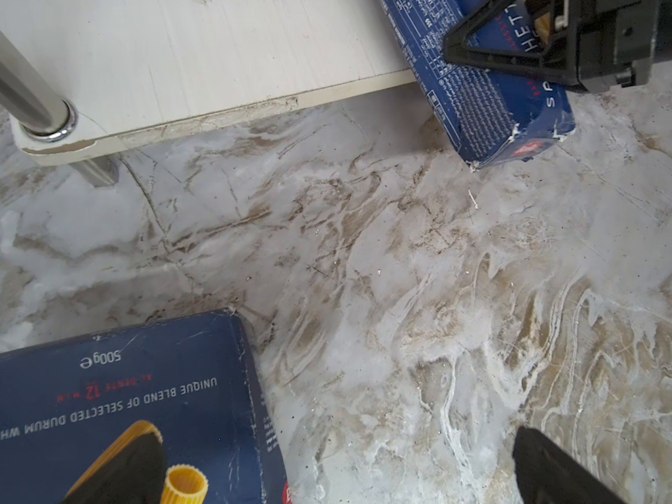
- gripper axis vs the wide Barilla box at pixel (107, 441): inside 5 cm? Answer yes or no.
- No
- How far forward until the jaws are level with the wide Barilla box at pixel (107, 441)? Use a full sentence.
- Only counting the approach direction, the wide Barilla box at pixel (107, 441) is forward of the fingertip plane by 4.9 cm.
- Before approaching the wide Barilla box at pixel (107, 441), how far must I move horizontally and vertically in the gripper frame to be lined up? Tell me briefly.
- It's 11.1 cm left and 6.4 cm down.
